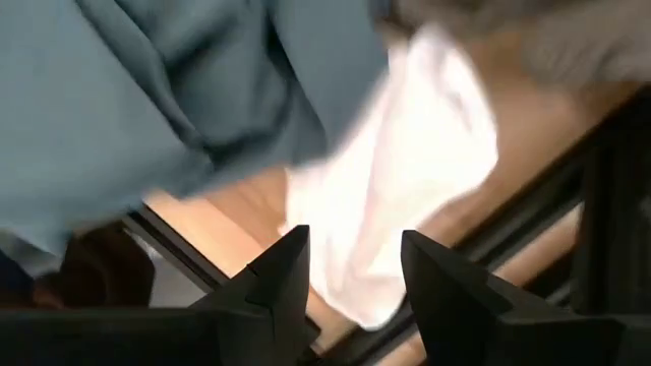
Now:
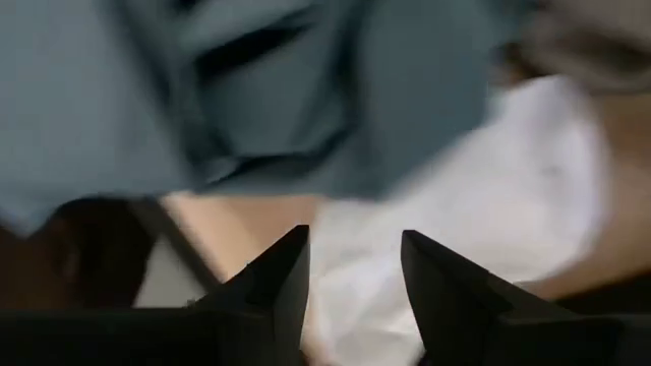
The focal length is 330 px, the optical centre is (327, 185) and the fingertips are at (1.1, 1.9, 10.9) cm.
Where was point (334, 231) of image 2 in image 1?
[302, 188]
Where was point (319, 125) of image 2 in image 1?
[266, 98]
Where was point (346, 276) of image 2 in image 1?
[324, 229]
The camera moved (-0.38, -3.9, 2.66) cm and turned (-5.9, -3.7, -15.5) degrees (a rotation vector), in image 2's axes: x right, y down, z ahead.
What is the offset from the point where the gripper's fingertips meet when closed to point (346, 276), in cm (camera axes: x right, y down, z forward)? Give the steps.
Same point in image 1: (324, 229)
Lens distortion: small
Without the rotation = (324, 229) rotated by (5.9, 3.7, 15.5) degrees = (338, 196)
Disparity in y = 196 - 276 = -80 px
Pixels from centre = 196 - 185 = 11 px
Depth = (focal length · move down - pixels from centre · move ahead) / disparity = (330 · (-3.9) - 11 · 2.66) / (-80) = (-1287 - 29.26) / (-80) = -1316.26 / (-80) = 16.5 cm
Right of the camera = (x - centre x) · depth / focal length = (346 - 327) · 16.5 / 330 = 0.9 cm
Down from the camera = (y - centre y) · depth / focal length = (276 - 185) · 16.5 / 330 = 4.5 cm
Offset = (right, down, depth) - fingertips = (0.9, 4.5, 16.5) - (1.1, 1.9, 10.9) = (-0.2, 2.6, 5.6) cm
Between the fingers? no
